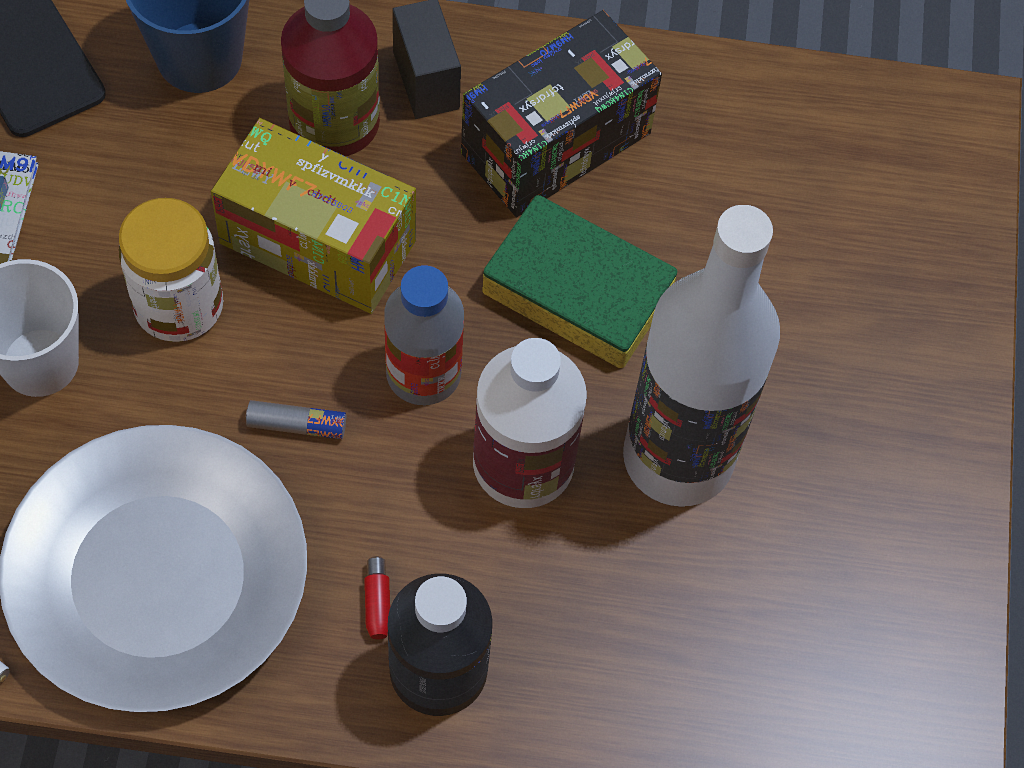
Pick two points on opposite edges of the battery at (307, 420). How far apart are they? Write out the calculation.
Physical size ~ 6.6 cm
Opposite edges: (246, 413), (344, 425)
Size in the image = sqrt((344 - 246)**2 + (425 - 413)**2) = 99 px
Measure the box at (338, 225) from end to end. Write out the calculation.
Physical size ~ 13.8 cm
Opposite edges: (223, 172), (405, 256)
Size in the image = sqrt((405 - 223)**2 + (256 - 172)**2) = 200 px
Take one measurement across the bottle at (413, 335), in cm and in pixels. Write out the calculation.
Physical size ~ 5.0 cm
Opposite edges: (385, 335), (462, 335)
Size in the image = 462 - 385 = 77 px
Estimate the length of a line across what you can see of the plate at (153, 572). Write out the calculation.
Physical size ~ 19.3 cm
Opposite edges: (153, 425), (153, 710)
Size in the image = 710 - 425 = 285 px
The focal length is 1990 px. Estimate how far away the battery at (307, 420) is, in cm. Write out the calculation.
Depth = focal length * physical size / size in the image = 1990 * 6.6 / 99 = 132.7 cm
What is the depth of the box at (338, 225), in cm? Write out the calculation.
Depth = focal length * physical size / size in the image = 1990 * 13.8 / 200 = 137.3 cm
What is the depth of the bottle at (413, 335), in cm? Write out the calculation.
Depth = focal length * physical size / size in the image = 1990 * 5.0 / 77 = 129.2 cm
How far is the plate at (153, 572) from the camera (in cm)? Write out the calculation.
Depth = focal length * physical size / size in the image = 1990 * 19.3 / 285 = 134.8 cm
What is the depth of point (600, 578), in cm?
130.8
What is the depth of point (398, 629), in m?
1.186
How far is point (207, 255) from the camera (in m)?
1.308
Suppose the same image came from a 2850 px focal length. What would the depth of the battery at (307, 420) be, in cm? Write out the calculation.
Depth = focal length * physical size / size in the image = 2850 * 6.6 / 99 = 190.0 cm
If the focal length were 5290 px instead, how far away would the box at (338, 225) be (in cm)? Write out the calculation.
Depth = focal length * physical size / size in the image = 5290 * 13.8 / 200 = 365.0 cm
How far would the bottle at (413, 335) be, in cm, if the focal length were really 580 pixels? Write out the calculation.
Depth = focal length * physical size / size in the image = 580 * 5.0 / 77 = 37.7 cm
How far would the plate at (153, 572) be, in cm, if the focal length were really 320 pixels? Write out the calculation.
Depth = focal length * physical size / size in the image = 320 * 19.3 / 285 = 21.7 cm
